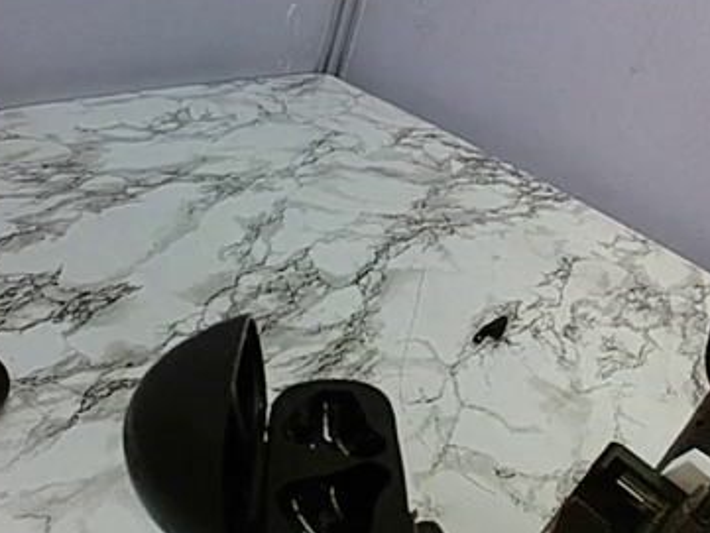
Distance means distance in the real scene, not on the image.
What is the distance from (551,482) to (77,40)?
0.638 m

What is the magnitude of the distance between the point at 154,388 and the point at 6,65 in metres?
0.660

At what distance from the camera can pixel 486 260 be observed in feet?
1.952

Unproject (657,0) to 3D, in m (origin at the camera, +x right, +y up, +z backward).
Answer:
(0.374, 0.316, -0.709)

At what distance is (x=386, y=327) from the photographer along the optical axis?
0.469 meters

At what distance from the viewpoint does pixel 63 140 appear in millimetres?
577

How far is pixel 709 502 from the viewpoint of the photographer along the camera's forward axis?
6.17 inches

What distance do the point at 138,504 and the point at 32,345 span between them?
4.96 inches

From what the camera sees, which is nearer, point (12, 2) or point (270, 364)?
point (270, 364)

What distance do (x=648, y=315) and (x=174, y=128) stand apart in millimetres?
509

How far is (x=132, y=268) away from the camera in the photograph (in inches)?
17.63

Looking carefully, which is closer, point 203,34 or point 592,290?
point 592,290

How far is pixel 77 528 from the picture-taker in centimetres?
27.1

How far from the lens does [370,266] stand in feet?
1.753

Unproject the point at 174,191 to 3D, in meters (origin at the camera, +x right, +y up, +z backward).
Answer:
(-0.156, 0.063, -0.554)

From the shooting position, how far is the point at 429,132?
86.1cm

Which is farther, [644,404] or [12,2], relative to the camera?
[12,2]
